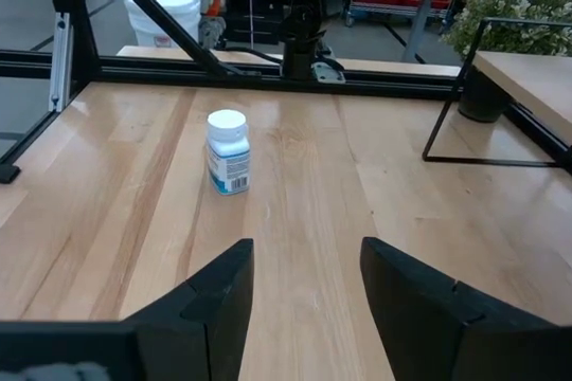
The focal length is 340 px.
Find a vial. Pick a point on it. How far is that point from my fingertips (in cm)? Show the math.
Where the fingertips would meet: at (307, 251), depth ≈ 10.9 cm
Vial: at (226, 121), depth ≈ 35.3 cm
Forward = object depth − fingertip depth = 35.3 − 10.9 = 24.4 cm
Right of the fingertips ≈ -6.0 cm
Down from the fingertips ≈ -9.2 cm
Distance = √(forward² + right² + down²) = √(24.4² + (-6.0)² + (-9.2)²) = 26.8 cm
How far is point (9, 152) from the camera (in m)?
0.413
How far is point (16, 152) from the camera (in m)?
0.416
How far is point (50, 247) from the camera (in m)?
0.316
